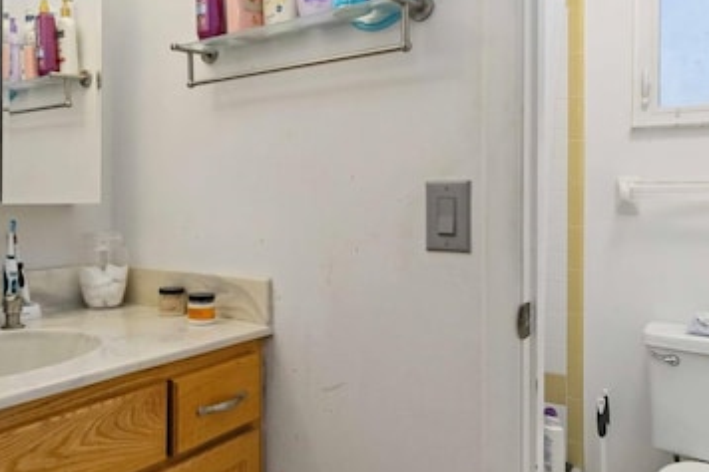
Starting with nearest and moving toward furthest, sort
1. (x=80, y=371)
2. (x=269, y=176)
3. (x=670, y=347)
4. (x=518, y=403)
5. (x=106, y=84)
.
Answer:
(x=80, y=371) < (x=518, y=403) < (x=269, y=176) < (x=106, y=84) < (x=670, y=347)

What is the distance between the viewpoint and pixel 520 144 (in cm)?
105

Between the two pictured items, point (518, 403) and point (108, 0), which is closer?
point (518, 403)

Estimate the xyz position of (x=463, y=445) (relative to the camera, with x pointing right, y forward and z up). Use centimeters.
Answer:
(18, 111, -36)

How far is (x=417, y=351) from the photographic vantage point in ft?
3.75

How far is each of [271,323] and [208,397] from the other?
0.24m

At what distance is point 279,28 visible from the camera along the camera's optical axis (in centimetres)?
119

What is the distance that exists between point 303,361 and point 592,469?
1.59 meters

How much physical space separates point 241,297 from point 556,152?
147cm

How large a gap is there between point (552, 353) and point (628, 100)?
94 centimetres

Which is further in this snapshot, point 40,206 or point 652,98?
point 652,98

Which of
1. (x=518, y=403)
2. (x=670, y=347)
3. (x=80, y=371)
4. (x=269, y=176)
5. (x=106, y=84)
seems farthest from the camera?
(x=670, y=347)

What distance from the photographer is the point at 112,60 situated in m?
1.51

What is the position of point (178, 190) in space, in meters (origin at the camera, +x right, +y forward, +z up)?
(-0.44, 1.42, 0.11)

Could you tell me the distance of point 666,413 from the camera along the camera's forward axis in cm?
209

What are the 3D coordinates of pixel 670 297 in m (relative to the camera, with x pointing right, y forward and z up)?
(1.02, 2.21, -0.20)

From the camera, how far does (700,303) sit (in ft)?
7.11

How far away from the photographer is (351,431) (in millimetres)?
1212

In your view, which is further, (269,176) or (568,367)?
(568,367)

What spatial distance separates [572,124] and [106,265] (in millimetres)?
1726

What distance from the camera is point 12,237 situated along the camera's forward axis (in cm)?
119

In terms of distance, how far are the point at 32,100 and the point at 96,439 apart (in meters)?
0.83

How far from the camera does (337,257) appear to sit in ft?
3.97
